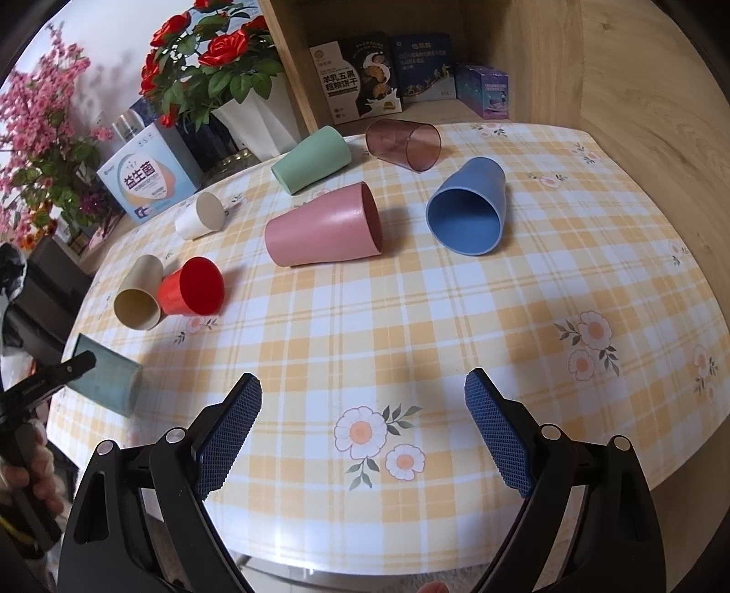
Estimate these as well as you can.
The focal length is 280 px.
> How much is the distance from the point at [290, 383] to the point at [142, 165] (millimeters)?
Approx. 694 millimetres
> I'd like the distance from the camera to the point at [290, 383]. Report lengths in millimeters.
Approx. 220 millimetres
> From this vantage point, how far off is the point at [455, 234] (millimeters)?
Approx. 258 millimetres
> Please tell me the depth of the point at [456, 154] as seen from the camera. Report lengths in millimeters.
Approx. 362 millimetres
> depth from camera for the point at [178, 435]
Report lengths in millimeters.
Approx. 67 millimetres
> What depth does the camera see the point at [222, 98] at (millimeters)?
Approx. 342 millimetres
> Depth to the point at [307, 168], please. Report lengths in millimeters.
Approx. 354 millimetres
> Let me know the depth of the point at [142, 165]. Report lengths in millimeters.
Approx. 487 millimetres
